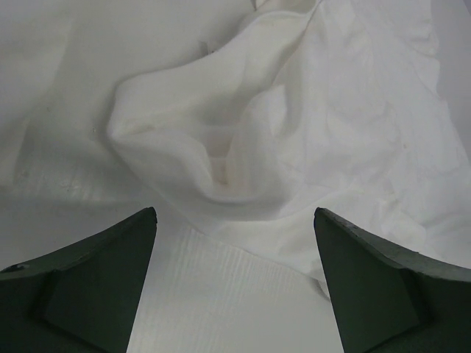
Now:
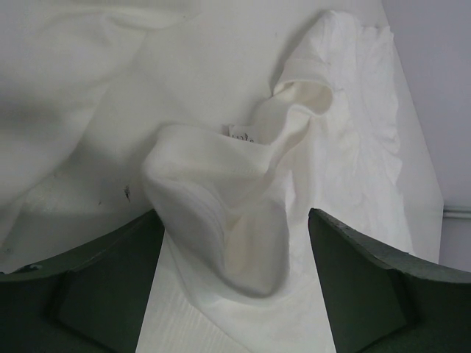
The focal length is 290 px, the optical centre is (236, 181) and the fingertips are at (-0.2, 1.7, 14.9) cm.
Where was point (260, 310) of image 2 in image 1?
[269, 223]
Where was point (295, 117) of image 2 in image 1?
[283, 26]
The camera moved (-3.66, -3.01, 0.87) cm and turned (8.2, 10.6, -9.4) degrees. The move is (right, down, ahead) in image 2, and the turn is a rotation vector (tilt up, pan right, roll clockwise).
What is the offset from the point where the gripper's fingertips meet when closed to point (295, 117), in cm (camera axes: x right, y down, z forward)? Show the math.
In image 1: (283, 26)
Lens distortion: small
With the camera's turn undone = (283, 26) rotated by (-8.2, -10.6, 9.4) degrees = (247, 83)
Disparity in x = 247 − 295 = -48 px
Pixels from centre = 247 − 236 = 11 px
Depth = (focal length × move right − pixels from centre × move ahead) ÷ disparity = (290 × (-3.66) − 11 × 0.87) ÷ (-48) = (-1061.4 − 9.57) ÷ (-48) = -1070.97 ÷ (-48) = 22.3 cm
Right of the camera = (x − centre x) × depth ÷ focal length = (295 − 236) × 22.3 ÷ 290 = 4.5 cm
Down from the camera = (y − centre y) × depth ÷ focal length = (117 − 181) × 22.3 ÷ 290 = -4.9 cm
Offset = (right, down, depth) − fingertips = (4.5, -4.9, 22.3) − (-0.2, 1.7, 14.9) = (4.7, -6.6, 7.4) cm
Between the fingers? no
